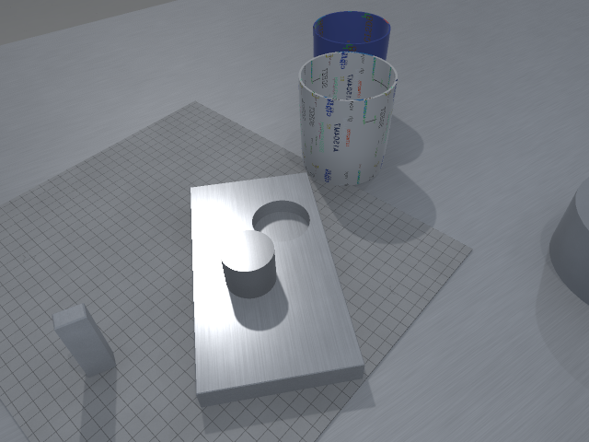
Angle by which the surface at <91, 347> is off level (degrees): 90 degrees
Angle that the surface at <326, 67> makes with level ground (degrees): 90 degrees
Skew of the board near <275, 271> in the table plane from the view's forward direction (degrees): 9 degrees
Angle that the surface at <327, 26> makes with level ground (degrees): 89 degrees
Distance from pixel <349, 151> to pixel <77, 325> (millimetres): 228mm
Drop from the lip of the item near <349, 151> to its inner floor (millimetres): 77mm
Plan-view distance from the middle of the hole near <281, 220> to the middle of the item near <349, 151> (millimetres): 107mm
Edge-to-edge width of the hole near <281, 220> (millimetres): 43mm
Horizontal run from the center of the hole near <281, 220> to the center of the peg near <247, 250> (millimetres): 56mm
